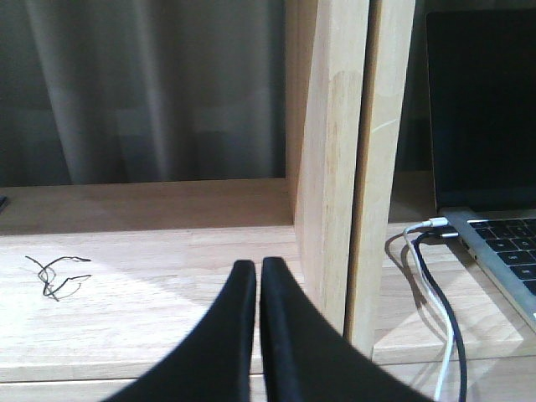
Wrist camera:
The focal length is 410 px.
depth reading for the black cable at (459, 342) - 12.0 in
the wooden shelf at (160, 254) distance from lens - 16.3 in
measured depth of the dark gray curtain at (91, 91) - 22.9 in
